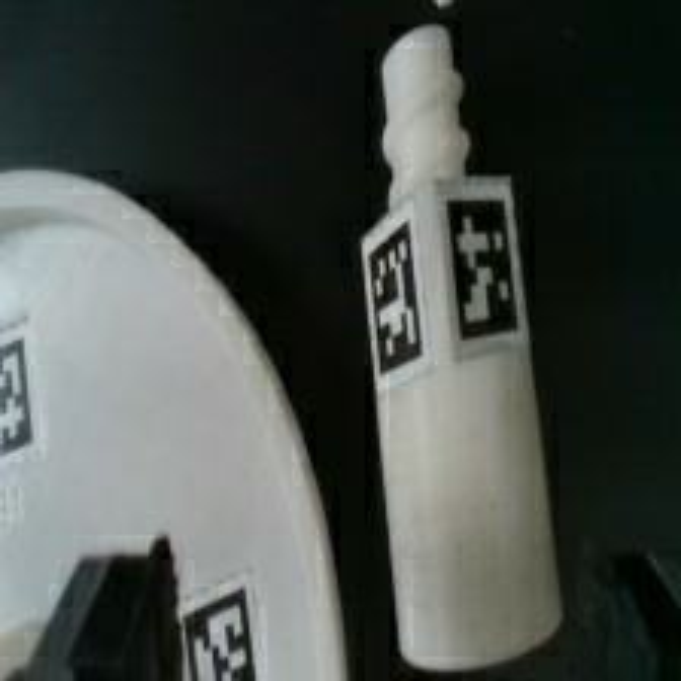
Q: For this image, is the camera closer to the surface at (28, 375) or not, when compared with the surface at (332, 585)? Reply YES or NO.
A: NO
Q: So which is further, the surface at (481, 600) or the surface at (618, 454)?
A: The surface at (618, 454)
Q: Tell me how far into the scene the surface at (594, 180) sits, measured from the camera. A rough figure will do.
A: 0.15 metres
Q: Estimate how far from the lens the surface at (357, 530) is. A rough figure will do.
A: 0.15 metres
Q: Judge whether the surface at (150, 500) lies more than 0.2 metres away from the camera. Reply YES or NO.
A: NO
